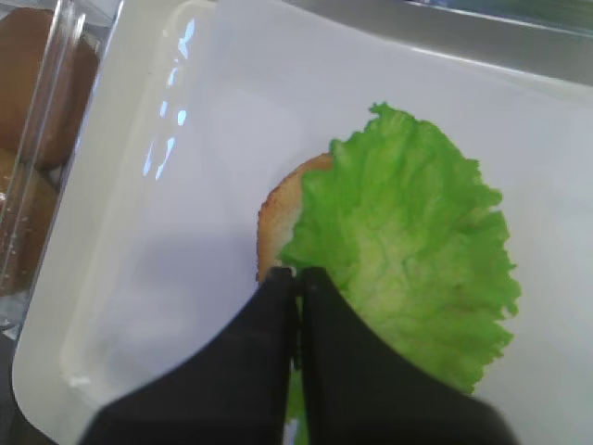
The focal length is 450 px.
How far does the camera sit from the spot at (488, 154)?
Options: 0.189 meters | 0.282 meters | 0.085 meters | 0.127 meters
0.189 meters
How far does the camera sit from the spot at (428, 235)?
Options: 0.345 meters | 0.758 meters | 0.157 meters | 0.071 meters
0.157 meters
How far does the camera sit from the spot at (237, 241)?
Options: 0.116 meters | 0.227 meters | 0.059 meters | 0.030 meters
0.227 meters
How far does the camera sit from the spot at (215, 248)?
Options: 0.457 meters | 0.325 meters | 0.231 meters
0.231 meters
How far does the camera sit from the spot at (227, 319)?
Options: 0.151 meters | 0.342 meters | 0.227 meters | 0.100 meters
0.227 meters
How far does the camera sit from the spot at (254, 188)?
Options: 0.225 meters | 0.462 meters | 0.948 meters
0.225 meters
